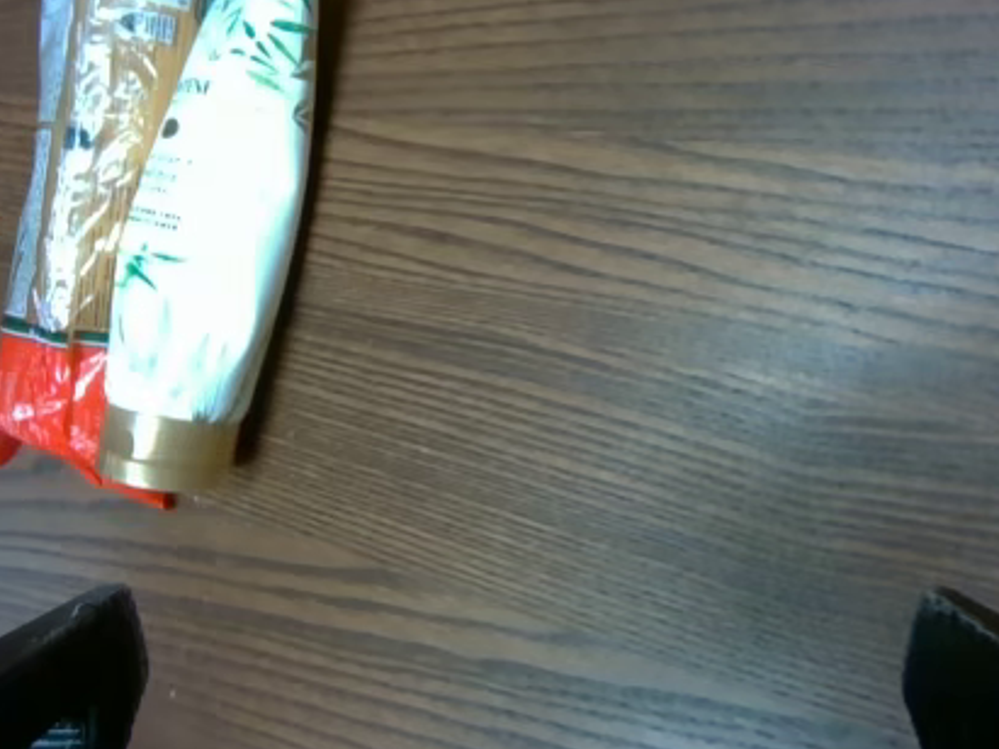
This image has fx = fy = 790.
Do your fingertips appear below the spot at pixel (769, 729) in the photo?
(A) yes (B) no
B

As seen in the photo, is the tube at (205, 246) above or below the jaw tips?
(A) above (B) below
A

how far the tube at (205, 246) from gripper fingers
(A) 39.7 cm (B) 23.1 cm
B

